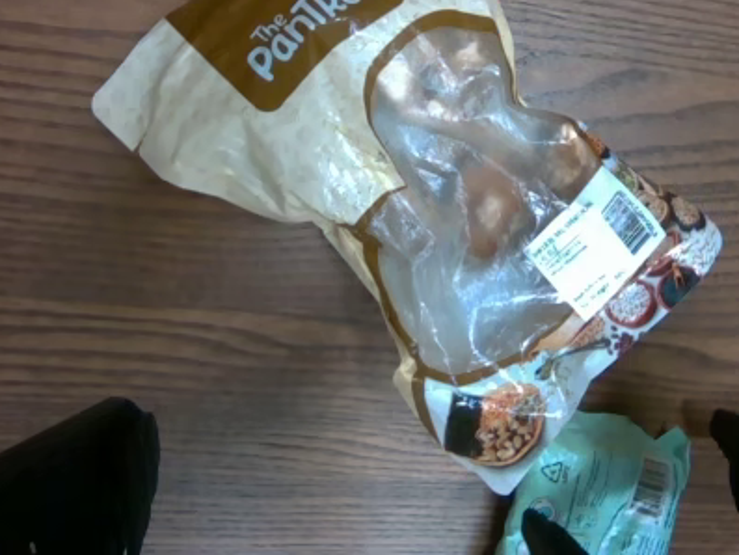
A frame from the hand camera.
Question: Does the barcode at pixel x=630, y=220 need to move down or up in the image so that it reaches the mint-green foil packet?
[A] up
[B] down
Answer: B

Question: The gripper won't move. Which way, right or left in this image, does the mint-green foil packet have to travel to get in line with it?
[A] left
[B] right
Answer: A

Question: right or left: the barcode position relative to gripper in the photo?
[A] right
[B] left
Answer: A

